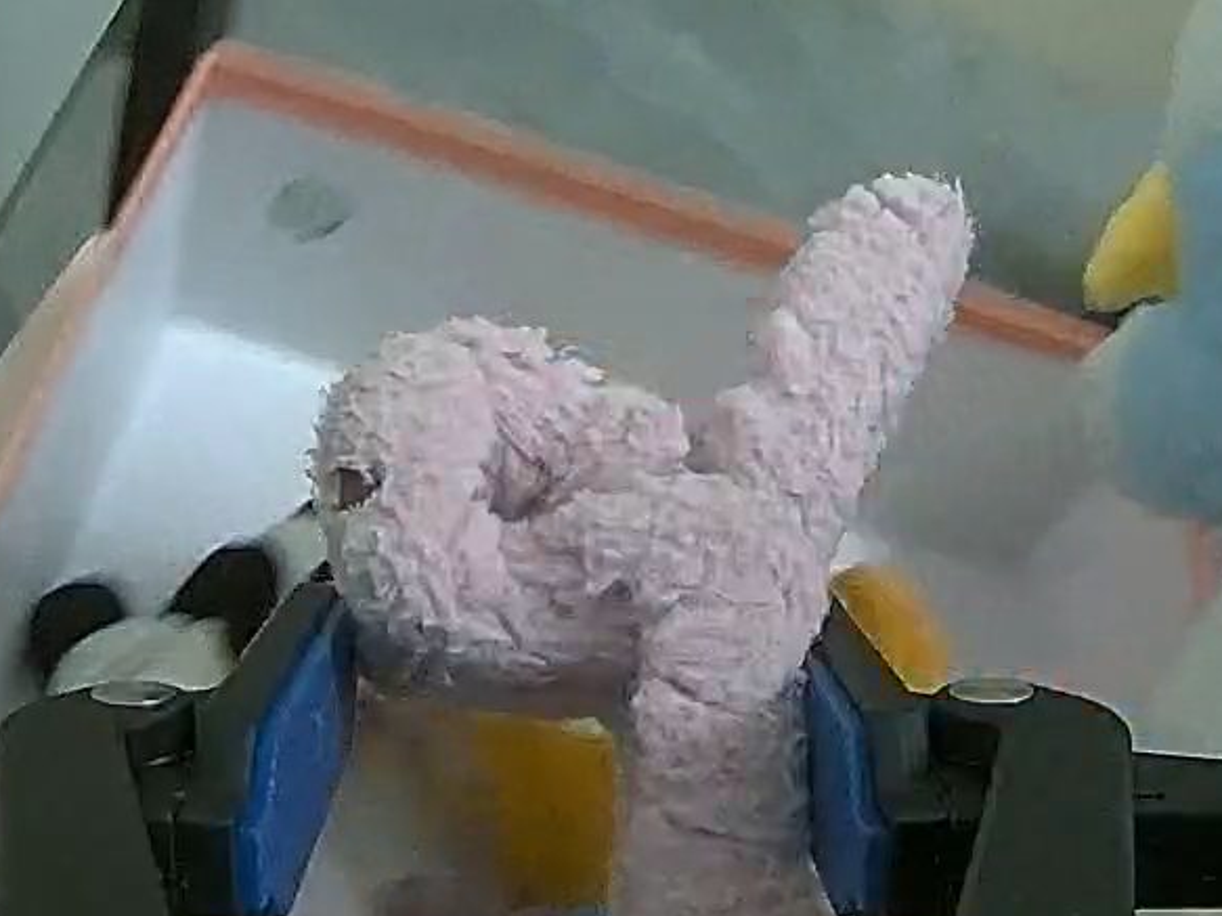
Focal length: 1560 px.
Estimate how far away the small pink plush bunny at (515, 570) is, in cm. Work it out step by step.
Physical size ≈ 4.4 cm
Endpoints: (332, 540), (820, 620)
Apparent size = √((820 − 332)² + (620 − 540)²) = 495 px
Depth = focal length × physical size ÷ apparent size = 1560 × 4.4 ÷ 495 = 13.9 cm
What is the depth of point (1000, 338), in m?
0.473
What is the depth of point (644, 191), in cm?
44.5
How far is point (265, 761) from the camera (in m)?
0.107
